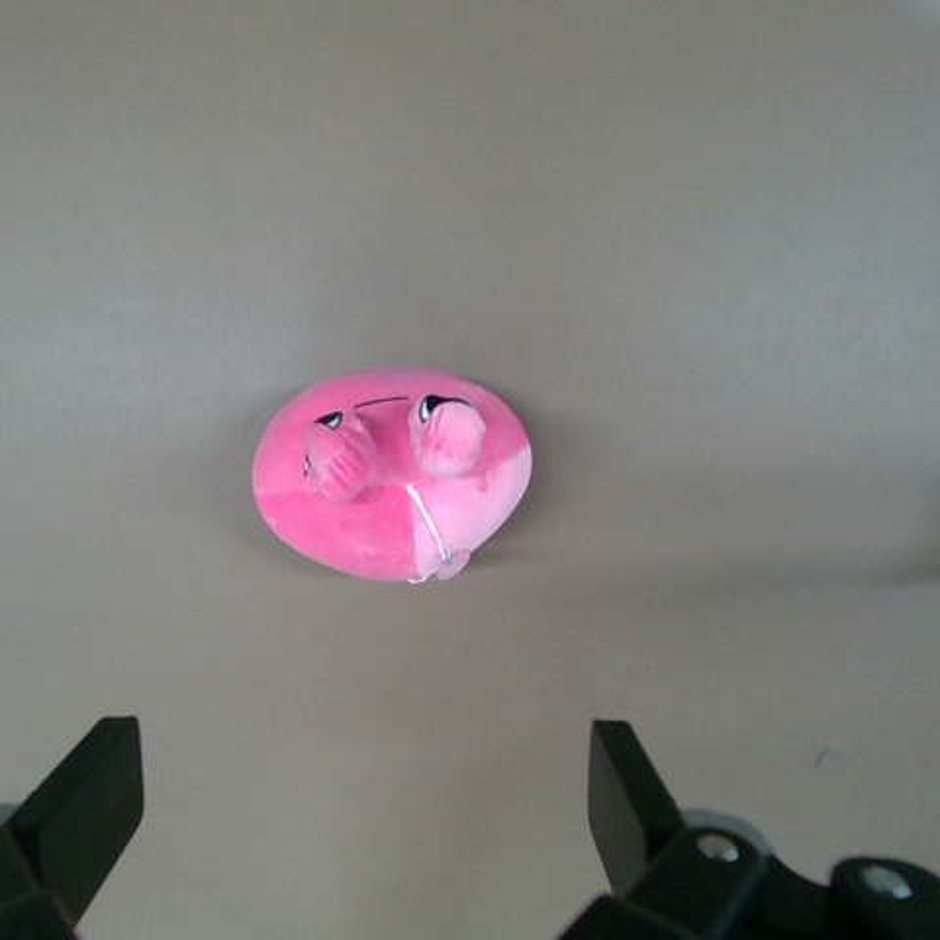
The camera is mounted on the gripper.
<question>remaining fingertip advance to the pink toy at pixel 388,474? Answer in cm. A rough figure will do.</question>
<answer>30</answer>
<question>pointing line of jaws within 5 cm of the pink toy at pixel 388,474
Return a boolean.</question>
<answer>true</answer>
